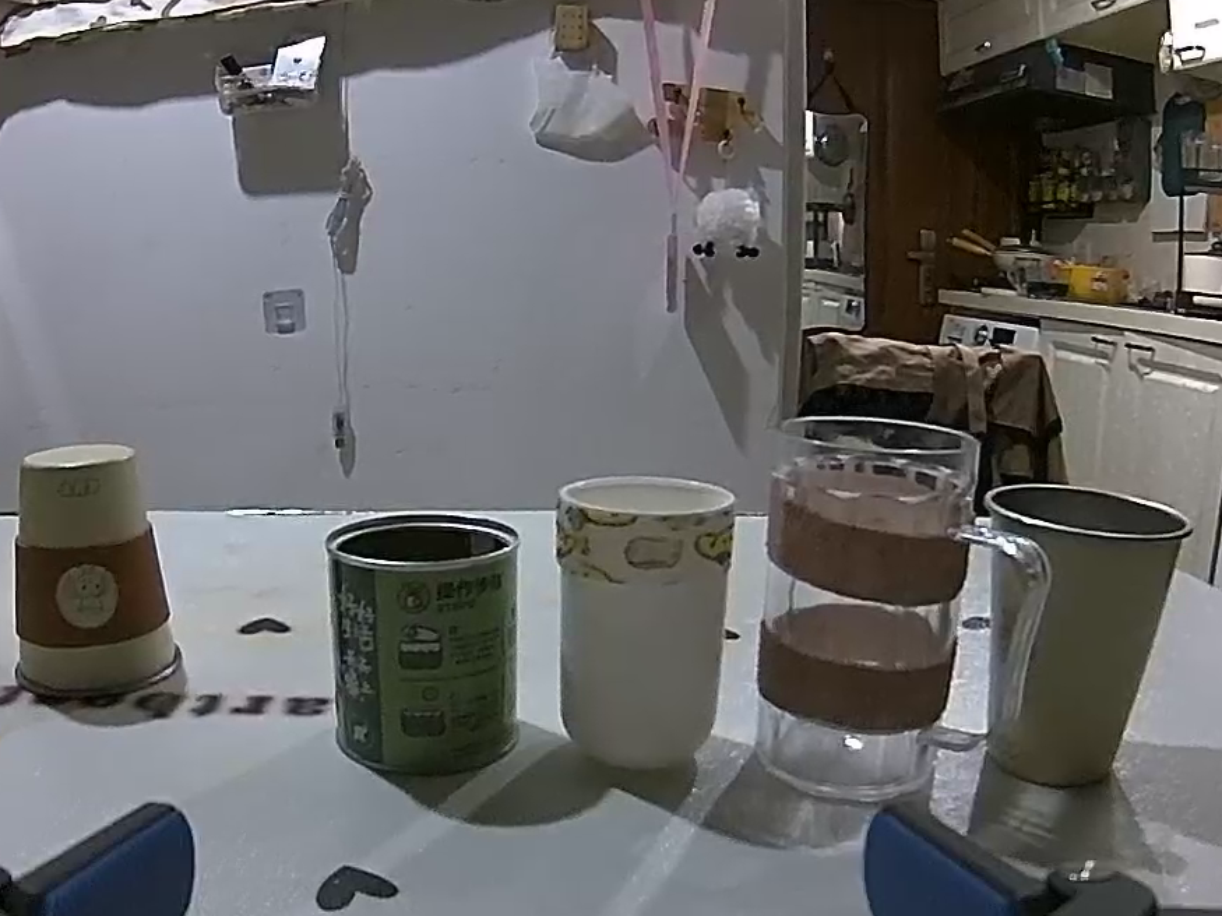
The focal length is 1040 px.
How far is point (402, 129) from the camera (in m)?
1.229
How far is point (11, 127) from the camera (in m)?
1.202
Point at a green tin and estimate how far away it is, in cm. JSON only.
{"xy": [423, 641], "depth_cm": 36.1}
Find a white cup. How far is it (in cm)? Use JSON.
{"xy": [645, 620], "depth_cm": 35.3}
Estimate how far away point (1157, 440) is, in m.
1.962
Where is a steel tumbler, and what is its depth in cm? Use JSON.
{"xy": [1080, 630], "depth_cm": 32.3}
